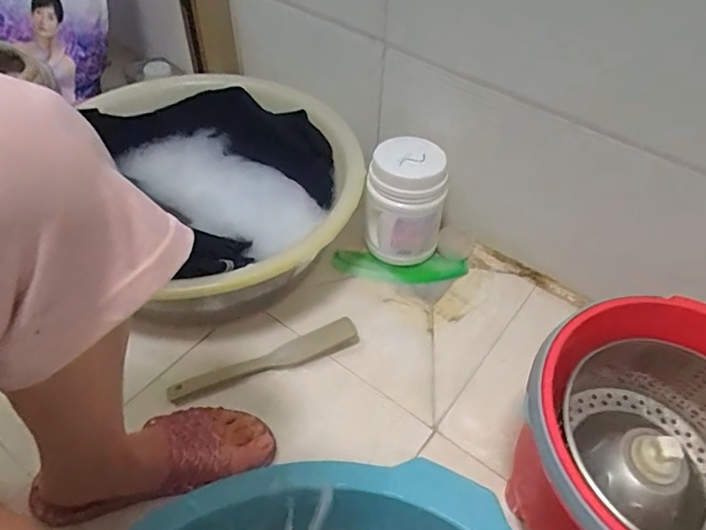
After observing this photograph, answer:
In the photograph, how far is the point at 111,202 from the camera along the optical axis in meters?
0.280

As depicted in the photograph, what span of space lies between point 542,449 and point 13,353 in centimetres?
35.1

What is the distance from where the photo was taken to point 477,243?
0.790 meters

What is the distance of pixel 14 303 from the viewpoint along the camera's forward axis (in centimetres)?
27.9

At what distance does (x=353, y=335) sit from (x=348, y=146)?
0.268 metres

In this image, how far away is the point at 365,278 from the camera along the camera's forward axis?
0.768 m

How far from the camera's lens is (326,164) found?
0.788 m

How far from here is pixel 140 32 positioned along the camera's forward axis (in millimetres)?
1013

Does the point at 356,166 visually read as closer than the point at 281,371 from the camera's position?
No

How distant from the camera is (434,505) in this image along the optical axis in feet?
1.211

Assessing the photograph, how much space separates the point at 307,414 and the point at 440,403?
0.525 feet

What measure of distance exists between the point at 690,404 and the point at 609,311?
5.79 inches

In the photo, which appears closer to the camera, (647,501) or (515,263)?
(647,501)

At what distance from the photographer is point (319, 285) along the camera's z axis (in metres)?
0.765

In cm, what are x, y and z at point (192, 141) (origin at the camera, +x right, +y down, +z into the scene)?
(-24.9, -19.4, 84.4)

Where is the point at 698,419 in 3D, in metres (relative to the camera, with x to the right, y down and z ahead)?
(0.343, 0.153, 0.499)

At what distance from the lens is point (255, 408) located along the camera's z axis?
0.629 m

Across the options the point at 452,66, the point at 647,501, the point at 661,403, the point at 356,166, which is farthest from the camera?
the point at 356,166

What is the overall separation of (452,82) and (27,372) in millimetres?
541

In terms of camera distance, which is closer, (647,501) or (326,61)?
(647,501)

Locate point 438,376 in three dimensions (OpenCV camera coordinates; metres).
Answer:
(0.107, 0.139, 0.653)

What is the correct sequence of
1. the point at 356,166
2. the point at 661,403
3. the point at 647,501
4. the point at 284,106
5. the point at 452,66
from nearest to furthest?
the point at 647,501 → the point at 661,403 → the point at 452,66 → the point at 356,166 → the point at 284,106

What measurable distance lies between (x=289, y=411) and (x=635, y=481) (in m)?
0.371
